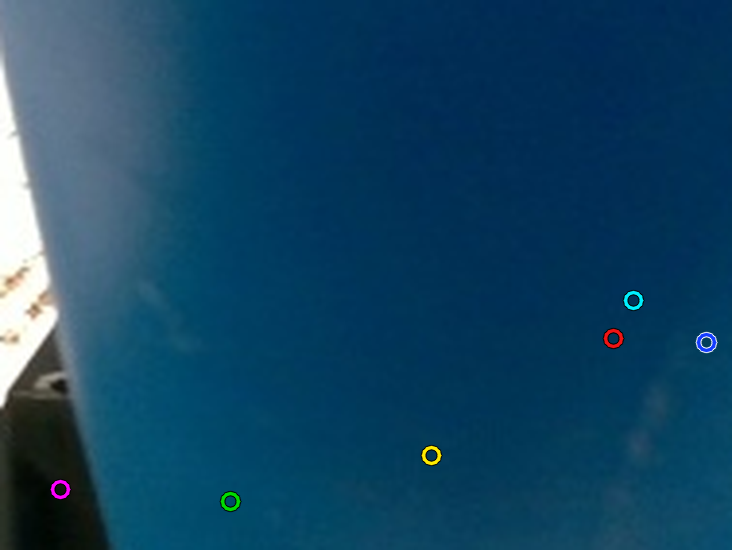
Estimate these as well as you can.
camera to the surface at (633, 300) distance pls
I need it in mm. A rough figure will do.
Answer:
Approximately 46 mm.
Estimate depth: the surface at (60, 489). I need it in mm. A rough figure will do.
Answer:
Approximately 81 mm.
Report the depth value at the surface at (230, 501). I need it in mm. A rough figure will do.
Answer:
Approximately 58 mm.
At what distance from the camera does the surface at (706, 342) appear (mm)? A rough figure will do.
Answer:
Approximately 48 mm.
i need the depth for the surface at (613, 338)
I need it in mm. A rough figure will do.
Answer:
Approximately 47 mm.
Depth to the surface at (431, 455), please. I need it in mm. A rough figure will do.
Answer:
Approximately 53 mm.
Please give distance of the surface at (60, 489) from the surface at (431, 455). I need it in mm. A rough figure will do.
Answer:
Approximately 45 mm.
